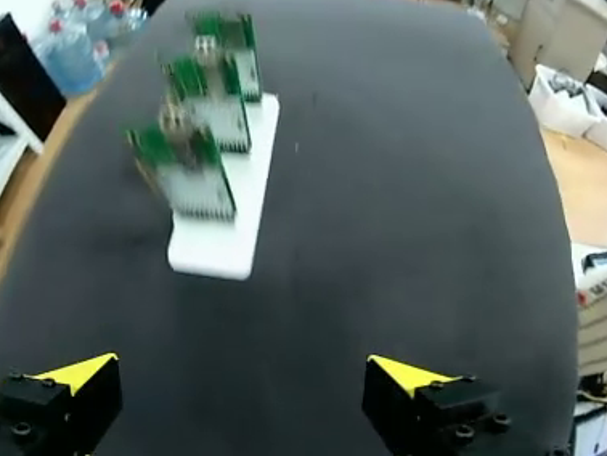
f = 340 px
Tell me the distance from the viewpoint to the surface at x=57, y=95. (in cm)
139.9 cm

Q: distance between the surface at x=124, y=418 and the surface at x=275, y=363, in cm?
14.5 cm

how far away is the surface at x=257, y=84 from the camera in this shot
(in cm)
33.3 cm

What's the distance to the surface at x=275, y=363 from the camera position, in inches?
10.5 in

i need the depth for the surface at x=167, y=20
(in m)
0.530 m

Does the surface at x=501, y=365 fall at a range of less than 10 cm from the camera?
no

